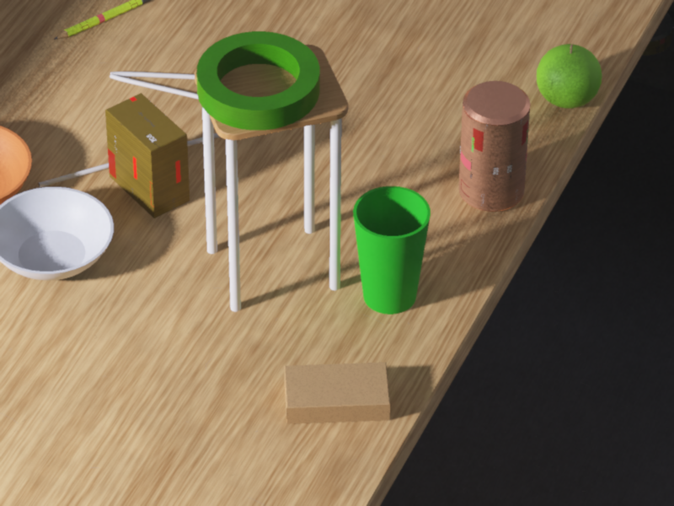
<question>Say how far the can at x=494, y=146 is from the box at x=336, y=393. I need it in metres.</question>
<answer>0.32</answer>
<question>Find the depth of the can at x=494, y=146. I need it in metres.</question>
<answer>2.84</answer>
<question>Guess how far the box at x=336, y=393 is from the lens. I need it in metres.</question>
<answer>2.69</answer>
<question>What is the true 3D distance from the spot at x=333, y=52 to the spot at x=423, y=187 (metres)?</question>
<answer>0.23</answer>
